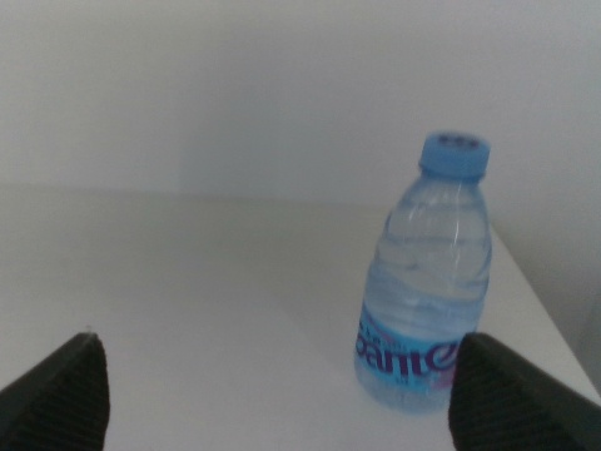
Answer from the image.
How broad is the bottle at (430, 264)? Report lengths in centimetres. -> 6.3
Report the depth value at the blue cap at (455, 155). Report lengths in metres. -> 0.279
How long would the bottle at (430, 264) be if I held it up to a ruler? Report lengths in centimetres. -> 16.5
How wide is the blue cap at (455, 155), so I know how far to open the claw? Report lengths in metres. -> 0.031
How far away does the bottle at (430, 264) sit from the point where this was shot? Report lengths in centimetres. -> 30.4
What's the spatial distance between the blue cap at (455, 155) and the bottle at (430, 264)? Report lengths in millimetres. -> 61
